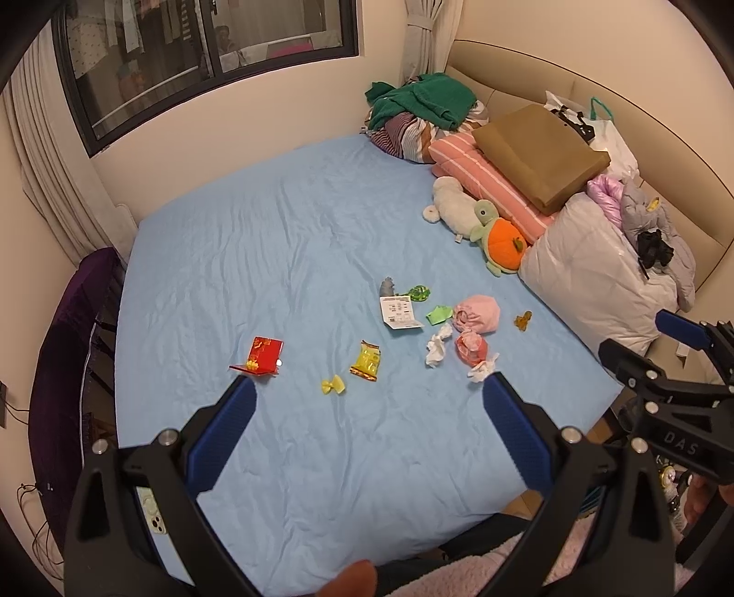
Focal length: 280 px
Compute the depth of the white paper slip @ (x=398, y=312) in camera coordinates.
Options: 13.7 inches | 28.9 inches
28.9 inches
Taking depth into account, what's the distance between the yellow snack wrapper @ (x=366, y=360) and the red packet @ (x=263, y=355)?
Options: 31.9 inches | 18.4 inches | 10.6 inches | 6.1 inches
10.6 inches
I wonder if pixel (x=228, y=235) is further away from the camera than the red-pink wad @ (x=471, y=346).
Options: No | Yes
Yes
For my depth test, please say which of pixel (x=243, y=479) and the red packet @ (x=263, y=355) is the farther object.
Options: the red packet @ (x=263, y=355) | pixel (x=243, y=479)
the red packet @ (x=263, y=355)
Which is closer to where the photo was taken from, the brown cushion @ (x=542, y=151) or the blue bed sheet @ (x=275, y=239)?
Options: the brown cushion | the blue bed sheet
the brown cushion
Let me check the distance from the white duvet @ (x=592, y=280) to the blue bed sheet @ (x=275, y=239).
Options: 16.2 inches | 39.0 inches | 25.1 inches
39.0 inches
